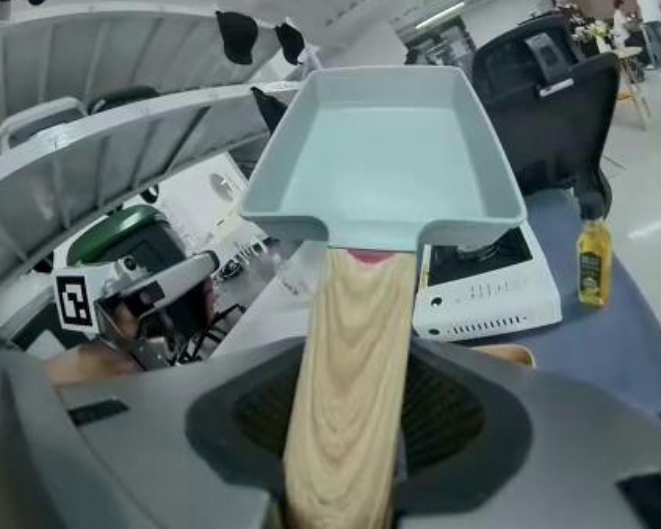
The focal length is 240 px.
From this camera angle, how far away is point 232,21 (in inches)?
24.33

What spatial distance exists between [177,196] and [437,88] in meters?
5.106

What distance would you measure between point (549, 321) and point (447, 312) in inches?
7.03

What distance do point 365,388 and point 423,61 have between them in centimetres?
264.0

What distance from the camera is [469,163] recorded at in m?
0.142

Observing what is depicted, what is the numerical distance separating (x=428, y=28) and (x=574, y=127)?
19.919 feet

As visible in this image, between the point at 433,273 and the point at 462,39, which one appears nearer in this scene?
the point at 433,273

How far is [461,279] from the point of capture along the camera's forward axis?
16.73 inches

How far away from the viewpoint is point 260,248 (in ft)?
12.346

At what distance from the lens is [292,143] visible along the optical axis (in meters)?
0.168

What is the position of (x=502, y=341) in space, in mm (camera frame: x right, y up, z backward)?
(297, -150, -354)

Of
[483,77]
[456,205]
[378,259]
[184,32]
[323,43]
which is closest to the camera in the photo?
[378,259]

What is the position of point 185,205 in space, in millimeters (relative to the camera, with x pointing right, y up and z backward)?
(-2820, 1035, -4197)

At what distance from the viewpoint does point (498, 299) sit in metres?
0.338

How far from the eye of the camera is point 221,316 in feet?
7.468

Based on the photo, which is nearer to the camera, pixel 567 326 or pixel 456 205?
pixel 456 205

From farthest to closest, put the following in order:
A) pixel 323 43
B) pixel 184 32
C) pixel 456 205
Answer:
pixel 323 43
pixel 184 32
pixel 456 205

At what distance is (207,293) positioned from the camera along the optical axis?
0.900 ft

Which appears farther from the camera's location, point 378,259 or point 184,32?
point 184,32

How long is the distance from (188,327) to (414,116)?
13.54 inches

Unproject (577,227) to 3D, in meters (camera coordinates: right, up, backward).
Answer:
(0.559, 0.061, -0.366)

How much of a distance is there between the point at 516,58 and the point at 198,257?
0.732m

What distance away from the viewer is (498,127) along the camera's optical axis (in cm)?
44.2
